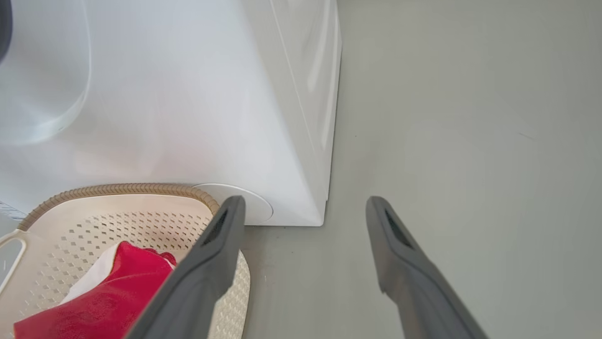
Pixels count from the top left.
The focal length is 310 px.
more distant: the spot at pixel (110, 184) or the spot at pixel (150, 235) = the spot at pixel (150, 235)
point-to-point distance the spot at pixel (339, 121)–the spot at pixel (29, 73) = 42 cm
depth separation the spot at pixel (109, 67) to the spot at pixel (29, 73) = 4 cm
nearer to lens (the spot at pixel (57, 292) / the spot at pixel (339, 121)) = the spot at pixel (57, 292)
